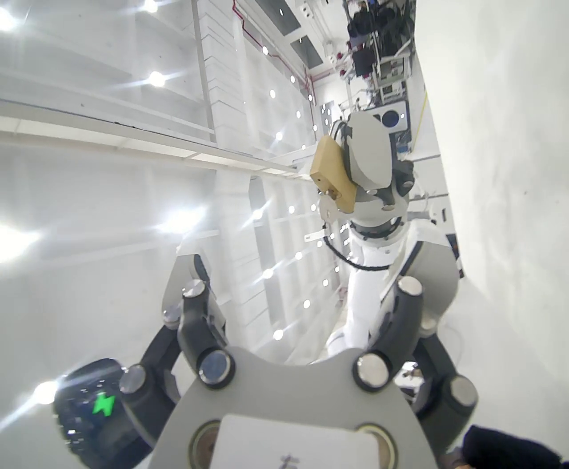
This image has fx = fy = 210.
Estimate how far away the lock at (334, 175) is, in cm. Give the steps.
Actual size ~ 2.4 cm
Opposite edges: (314, 183), (346, 171)
Apparent size = sqrt((346 - 314)**2 + (183 - 171)**2) = 34 px
Distance = focal length * actual size / apparent size = 210 * 2.4 / 34 = 14.8 cm
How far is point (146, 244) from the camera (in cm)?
283.0
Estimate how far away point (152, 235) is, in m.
2.924
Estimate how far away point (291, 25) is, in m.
5.148
